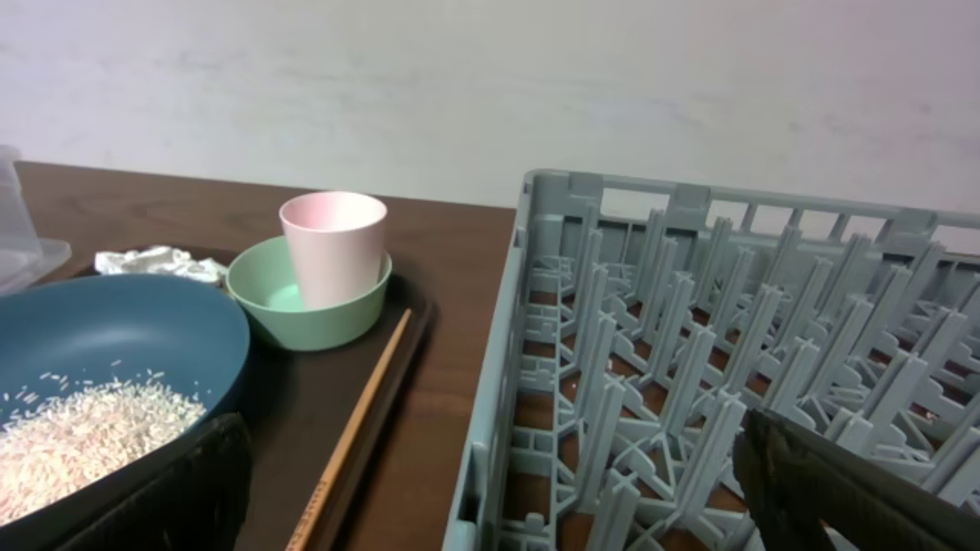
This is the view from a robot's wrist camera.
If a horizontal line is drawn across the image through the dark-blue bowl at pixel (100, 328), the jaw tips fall below it.
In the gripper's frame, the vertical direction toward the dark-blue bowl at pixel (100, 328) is down.
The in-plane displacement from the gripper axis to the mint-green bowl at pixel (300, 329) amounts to 5.0 inches left and 4.1 inches down.
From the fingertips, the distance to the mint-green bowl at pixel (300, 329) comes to 10.7 inches.
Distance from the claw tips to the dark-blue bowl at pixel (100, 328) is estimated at 14.3 inches.
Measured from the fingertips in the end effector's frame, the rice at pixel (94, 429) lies 8.9 inches left, 5.0 inches down and 5.7 inches forward.
